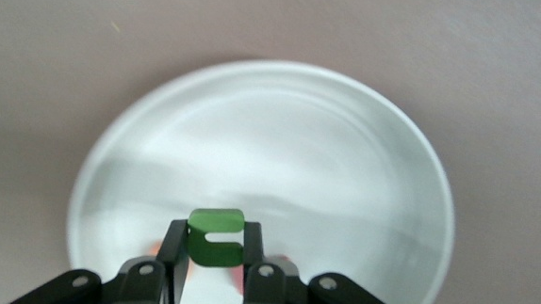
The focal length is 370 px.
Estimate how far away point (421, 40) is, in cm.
18.9
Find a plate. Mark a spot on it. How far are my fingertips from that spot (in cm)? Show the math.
Where the fingertips would meet: at (217, 244), depth ≈ 16.4 cm
Plate: at (294, 145), depth ≈ 19.5 cm
Forward = object depth − fingertip depth = 19.5 − 16.4 = 3.1 cm
Right of the fingertips ≈ 3.9 cm
Down from the fingertips ≈ -4.2 cm
Total distance = √(forward² + right² + down²) = √(3.1² + 3.9² + (-4.2)²) = 6.5 cm
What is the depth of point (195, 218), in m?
0.15
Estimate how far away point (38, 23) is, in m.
0.18
